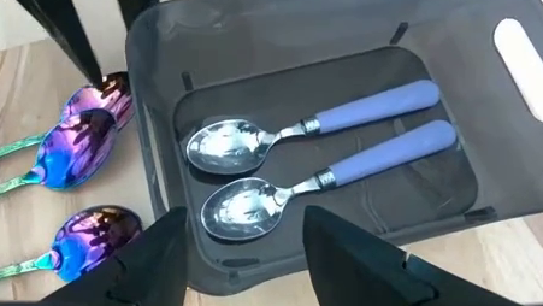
Does the end effector need a leftward or rightward shift to align with the dark grey tray at pixel (470,6)?
A: left B: right
Answer: B
Is the dark grey tray at pixel (470,6) higher or lower than the gripper's aim point in the wrist camera, and by what distance?
A: 56 millimeters down B: 56 millimeters up
Answer: B
Is the dark grey tray at pixel (470,6) beyond where the jaws end up after a 200 millimeters advance along their pointing direction?
A: Yes B: No
Answer: B
